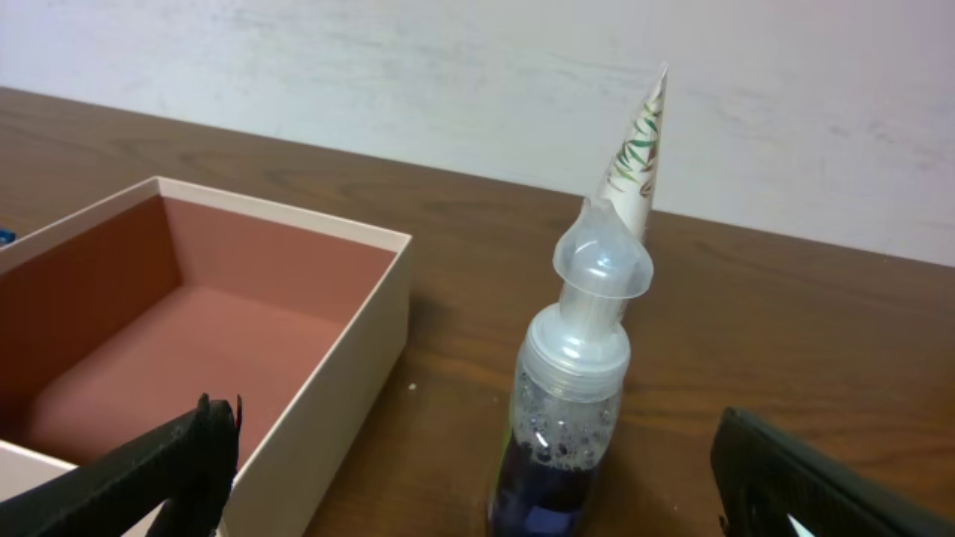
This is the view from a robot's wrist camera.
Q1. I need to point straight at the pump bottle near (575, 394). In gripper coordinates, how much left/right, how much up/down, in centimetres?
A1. 3.6 cm right; 4.2 cm down

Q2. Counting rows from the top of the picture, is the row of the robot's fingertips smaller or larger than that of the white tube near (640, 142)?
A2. larger

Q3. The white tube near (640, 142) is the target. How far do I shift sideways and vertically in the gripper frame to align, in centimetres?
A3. 9.3 cm right; 2.2 cm up

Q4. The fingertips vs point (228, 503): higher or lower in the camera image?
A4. higher

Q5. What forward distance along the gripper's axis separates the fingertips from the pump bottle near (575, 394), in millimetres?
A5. around 66 mm

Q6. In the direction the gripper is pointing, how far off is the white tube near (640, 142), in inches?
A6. around 8.1 in

